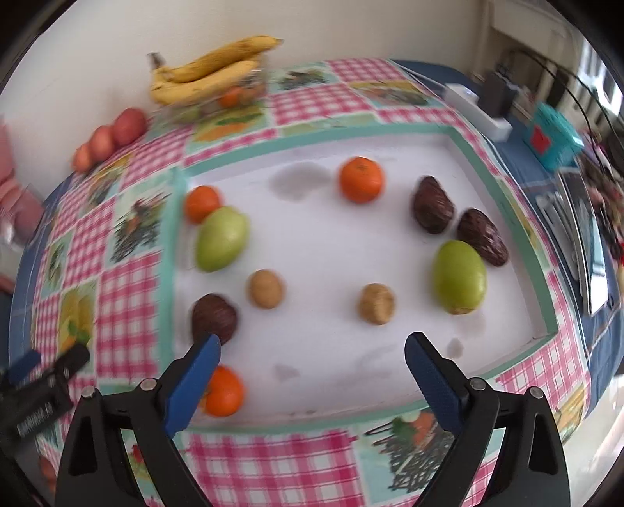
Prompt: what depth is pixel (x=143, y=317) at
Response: Somewhere near 17.8 centimeters.

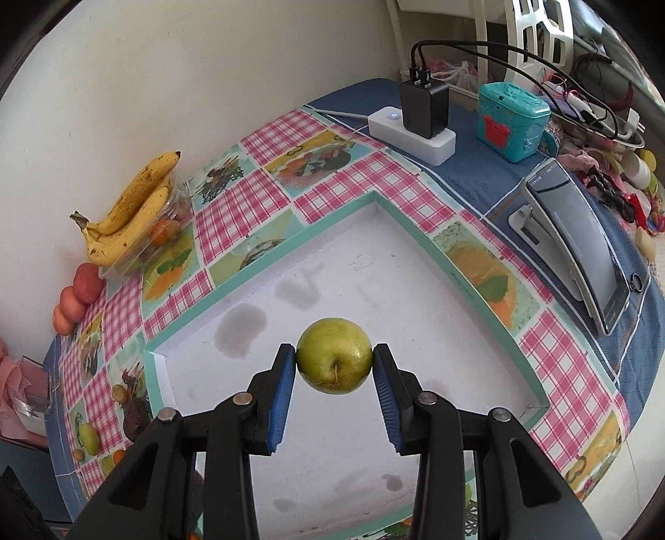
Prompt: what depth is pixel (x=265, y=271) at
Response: Somewhere near 23.0 centimeters.

